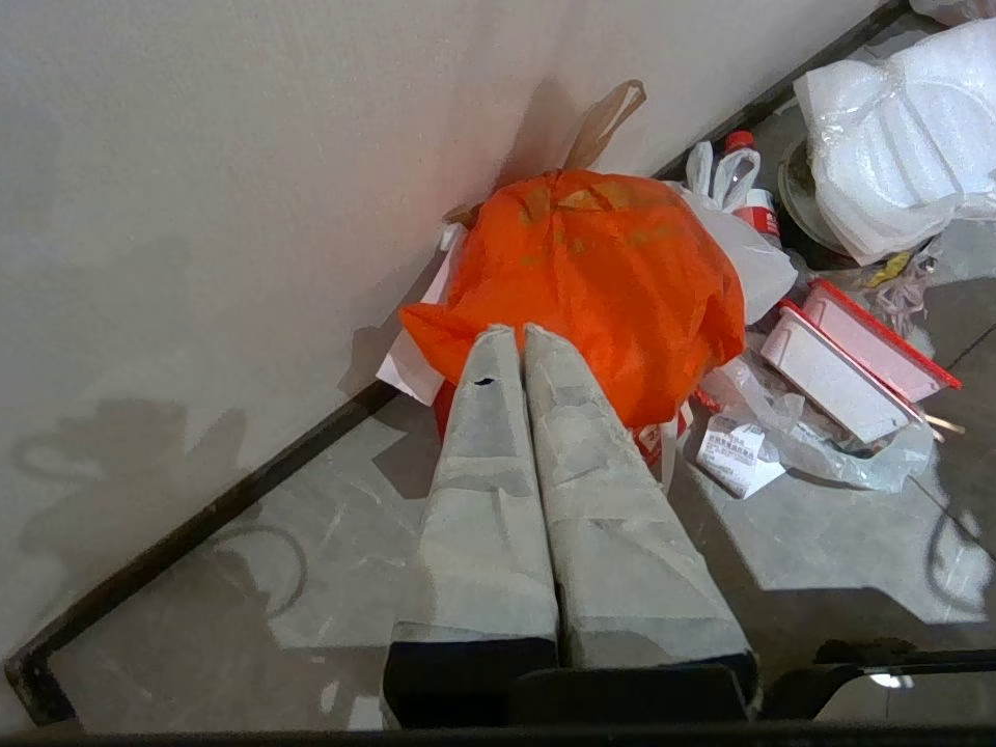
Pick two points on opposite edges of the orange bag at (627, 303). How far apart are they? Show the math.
Actual size ≈ 22.7 cm
Endpoints: (441, 300), (744, 306)
Size in pixels = √((744 - 441)² + (306 - 300)²) = 303 px
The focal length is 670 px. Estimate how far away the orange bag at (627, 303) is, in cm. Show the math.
Distance = focal length × actual size / size in pixels = 670 × 22.7 / 303 = 50.2 cm
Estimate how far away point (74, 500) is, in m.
0.497
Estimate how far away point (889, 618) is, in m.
0.667
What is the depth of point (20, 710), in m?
0.636
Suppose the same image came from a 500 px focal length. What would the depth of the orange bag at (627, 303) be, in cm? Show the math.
Distance = focal length × actual size / size in pixels = 500 × 22.7 / 303 = 37.5 cm
